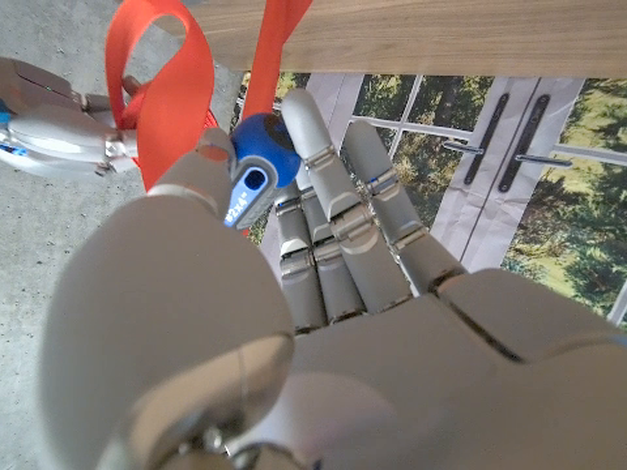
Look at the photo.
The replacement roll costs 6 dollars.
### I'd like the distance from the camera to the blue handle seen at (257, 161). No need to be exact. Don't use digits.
twelve centimetres

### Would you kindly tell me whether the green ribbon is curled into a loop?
The ribbon does curl into a loop, but it is red-orange rather than green.

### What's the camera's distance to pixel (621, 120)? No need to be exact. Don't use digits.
thirty-four centimetres

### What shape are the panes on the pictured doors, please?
Rectangular

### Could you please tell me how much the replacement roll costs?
The replacement roll costs 6 dollars.

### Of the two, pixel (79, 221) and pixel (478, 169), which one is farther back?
pixel (79, 221)

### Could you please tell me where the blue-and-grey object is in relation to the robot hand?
It is held between the thumb and the fingers of the robot hand.

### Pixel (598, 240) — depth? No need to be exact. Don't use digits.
thirty-four centimetres

